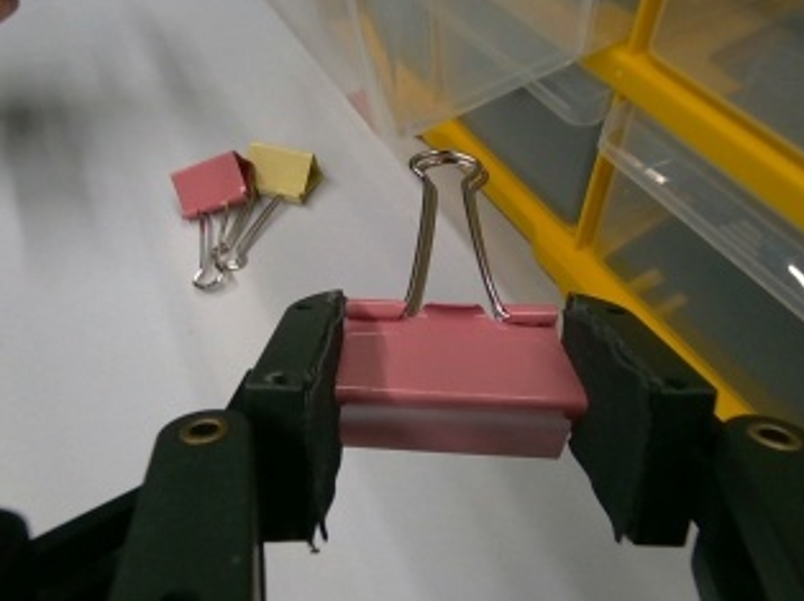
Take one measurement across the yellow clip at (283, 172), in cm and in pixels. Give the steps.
True size ≈ 2.5 cm
Edges: (279, 193), (288, 148)
Size in the image = √((288 - 279)² + (193 - 148)²) = 46 px
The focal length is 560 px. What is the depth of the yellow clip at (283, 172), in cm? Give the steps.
Distance from the camera = focal length · true size / size in the image = 560 · 2.5 / 46 = 30.4 cm
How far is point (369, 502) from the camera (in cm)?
21.8
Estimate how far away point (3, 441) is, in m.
0.249
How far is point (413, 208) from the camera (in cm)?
30.3
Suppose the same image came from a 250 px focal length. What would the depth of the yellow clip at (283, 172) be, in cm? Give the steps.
Distance from the camera = focal length · true size / size in the image = 250 · 2.5 / 46 = 13.6 cm
